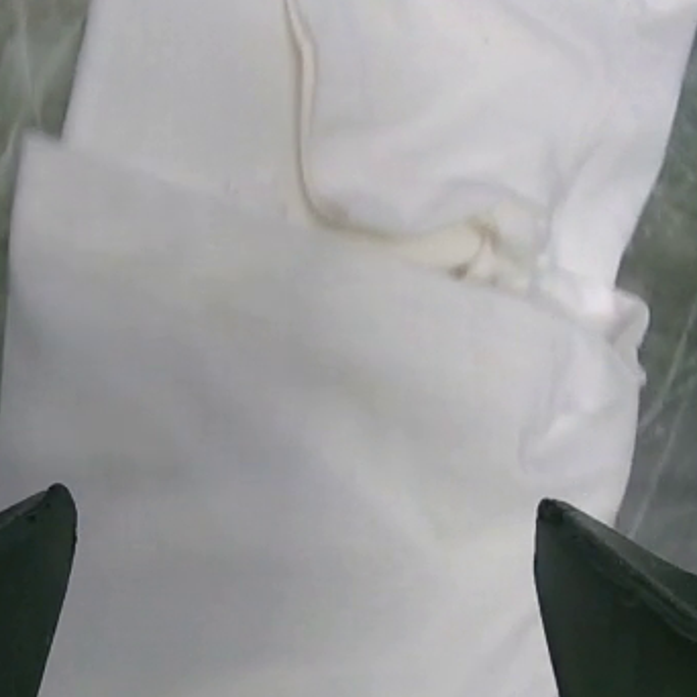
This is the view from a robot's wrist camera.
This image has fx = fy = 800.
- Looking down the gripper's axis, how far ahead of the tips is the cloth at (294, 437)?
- 0.088 metres in the pointing direction.
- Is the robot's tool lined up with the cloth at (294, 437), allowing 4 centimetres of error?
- no
